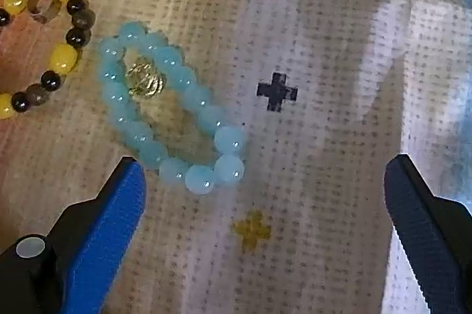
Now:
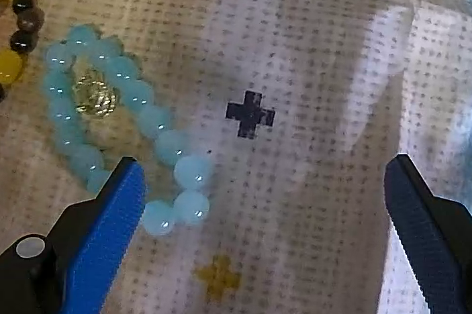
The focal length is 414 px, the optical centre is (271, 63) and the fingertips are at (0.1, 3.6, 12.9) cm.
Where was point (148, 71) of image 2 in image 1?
[190, 59]
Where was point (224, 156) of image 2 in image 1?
[255, 127]
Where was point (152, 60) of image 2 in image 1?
[193, 50]
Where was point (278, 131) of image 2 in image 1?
[300, 105]
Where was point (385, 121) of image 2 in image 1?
[390, 96]
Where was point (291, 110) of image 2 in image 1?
[311, 87]
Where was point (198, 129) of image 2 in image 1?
[234, 105]
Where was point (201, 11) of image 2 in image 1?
[234, 8]
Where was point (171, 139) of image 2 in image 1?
[211, 113]
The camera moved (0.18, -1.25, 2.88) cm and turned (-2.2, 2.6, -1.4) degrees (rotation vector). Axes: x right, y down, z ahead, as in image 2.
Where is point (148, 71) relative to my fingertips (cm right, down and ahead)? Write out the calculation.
Same point in image 1: (190, 59)
Lens distortion: small
Corrected for the turn = (190, 59) rotated by (2.2, -2.6, 1.4) degrees = (171, 41)
Parallax in y = 41 − 71 = -30 px
Pixels from centre = 41 − 63 = -22 px
Depth = (focal length × move down − pixels from centre × move ahead) / parallax = (414 × (-1.25) − (-22) × 2.88) / (-30) = (-517.5 − (-63.36)) / (-30) = -454.14 / (-30) = 15.1 cm
Right of the camera ≈ -4.7 cm
Down from the camera ≈ 0.3 cm
Offset = (right, down, depth) − fingertips = (-4.7, 0.3, 15.1) − (0.1, 3.6, 12.9) = (-4.8, -3.3, 2.2) cm
Is that point where the fingertips would close? no
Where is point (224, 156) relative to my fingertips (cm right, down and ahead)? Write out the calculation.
Same point in image 1: (255, 127)
Lens distortion: small
Corrected for the turn = (255, 127) rotated by (2.2, -2.6, 1.4) degrees = (235, 110)
Parallax in y = 110 − 156 = -46 px
Pixels from centre = 110 − 63 = 47 px
Depth = (focal length × move down − pixels from centre × move ahead) / parallax = (414 × (-1.25) − 47 × 2.88) / (-46) = (-517.5 − 135.36) / (-46) = -652.86 / (-46) = 14.2 cm
Right of the camera = (x − centre x) × depth / focal length = (224 − 271) × 14.2 / 414 = -1.6 cm
Down from the camera = (y − centre y) × depth / focal length = (156 − 63) × 14.2 / 414 = 3.2 cm
Offset = (right, down, depth) − fingertips = (-1.6, 3.2, 14.2) − (0.1, 3.6, 12.9) = (-1.7, -0.4, 1.3) cm
Is that point where the fingertips would close? maybe
